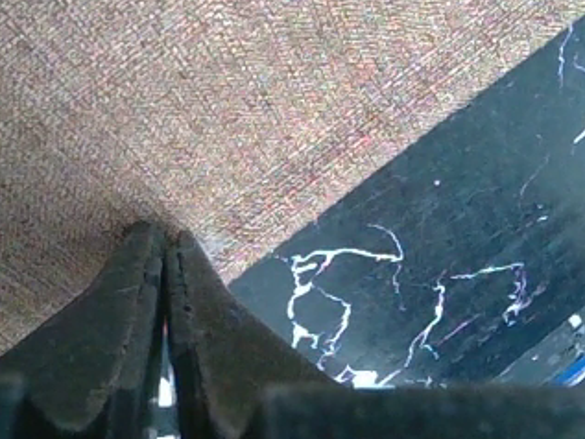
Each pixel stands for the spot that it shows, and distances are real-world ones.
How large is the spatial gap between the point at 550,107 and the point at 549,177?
0.034 meters

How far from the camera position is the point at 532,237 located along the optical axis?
10.09 inches

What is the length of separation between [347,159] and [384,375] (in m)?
0.127

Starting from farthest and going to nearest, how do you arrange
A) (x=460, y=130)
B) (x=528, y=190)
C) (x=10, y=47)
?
(x=528, y=190)
(x=460, y=130)
(x=10, y=47)

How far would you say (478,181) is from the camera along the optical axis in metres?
0.211

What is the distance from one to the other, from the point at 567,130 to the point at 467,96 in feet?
0.189

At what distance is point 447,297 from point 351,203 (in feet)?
0.268

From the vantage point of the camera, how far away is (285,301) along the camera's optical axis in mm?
198

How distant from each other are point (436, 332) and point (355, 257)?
0.079 m

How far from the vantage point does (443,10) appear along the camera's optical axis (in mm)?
147

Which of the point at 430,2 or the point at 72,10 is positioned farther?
the point at 430,2

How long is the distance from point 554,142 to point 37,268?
145mm

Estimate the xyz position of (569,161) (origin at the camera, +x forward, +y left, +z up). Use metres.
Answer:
(0.233, -0.076, 0.017)

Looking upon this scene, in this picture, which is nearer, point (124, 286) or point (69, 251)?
point (124, 286)

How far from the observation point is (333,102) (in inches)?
5.78

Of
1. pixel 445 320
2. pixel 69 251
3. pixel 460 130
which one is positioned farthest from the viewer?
pixel 445 320

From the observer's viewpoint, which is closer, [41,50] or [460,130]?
[41,50]

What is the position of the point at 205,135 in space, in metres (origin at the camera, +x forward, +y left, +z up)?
(0.133, 0.015, 0.014)

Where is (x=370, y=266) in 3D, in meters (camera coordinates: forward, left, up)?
(0.210, -0.019, -0.012)

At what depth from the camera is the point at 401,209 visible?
19.8 cm

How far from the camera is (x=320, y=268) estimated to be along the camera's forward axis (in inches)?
7.70

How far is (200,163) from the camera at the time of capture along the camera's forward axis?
13.8 centimetres

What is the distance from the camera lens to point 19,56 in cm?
10.2
